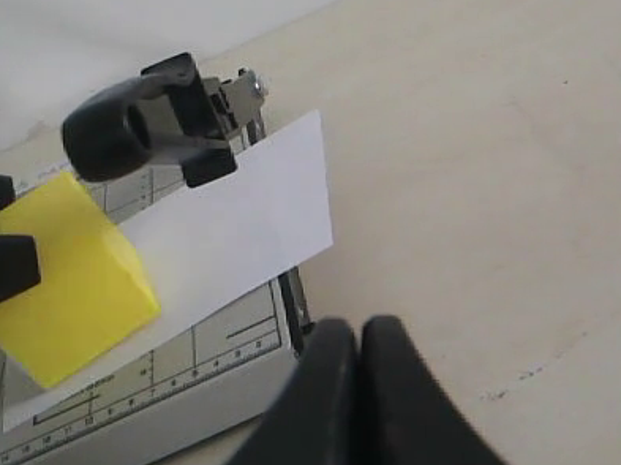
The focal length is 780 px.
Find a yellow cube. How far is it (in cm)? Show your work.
Pixel: (71, 277)
Opposite edges: (4, 210), (103, 354)
Size in the image = sqrt((103 - 4)**2 + (354 - 210)**2) = 175 px
Real size ~ 8.0 cm
Distance = focal length * real size / size in the image = 780 * 8.0 / 175 = 35.7 cm
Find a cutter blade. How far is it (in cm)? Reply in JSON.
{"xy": [150, 127], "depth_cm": 20.7}
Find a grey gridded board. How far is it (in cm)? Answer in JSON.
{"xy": [128, 412], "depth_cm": 32.9}
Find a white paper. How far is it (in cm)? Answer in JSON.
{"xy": [245, 215], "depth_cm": 40.1}
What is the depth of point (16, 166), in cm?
61.4
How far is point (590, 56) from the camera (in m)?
0.454
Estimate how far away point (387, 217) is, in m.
0.414
